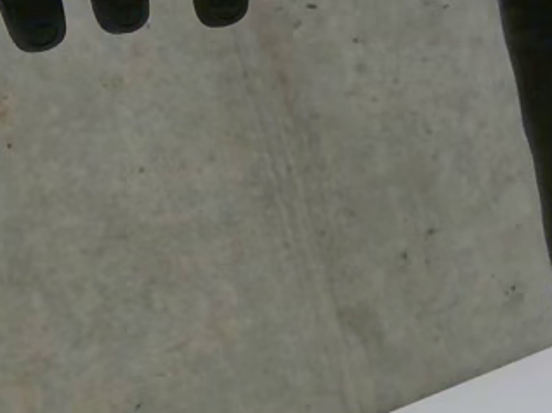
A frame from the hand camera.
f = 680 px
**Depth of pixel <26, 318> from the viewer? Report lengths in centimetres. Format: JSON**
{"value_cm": 63}

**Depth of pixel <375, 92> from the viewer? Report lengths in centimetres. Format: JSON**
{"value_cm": 72}

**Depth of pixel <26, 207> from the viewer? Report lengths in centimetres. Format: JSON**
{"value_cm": 63}

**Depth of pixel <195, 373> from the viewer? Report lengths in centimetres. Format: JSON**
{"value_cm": 67}

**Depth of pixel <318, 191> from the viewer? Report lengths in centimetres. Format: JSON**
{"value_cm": 70}

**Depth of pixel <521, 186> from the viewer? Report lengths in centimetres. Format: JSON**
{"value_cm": 77}

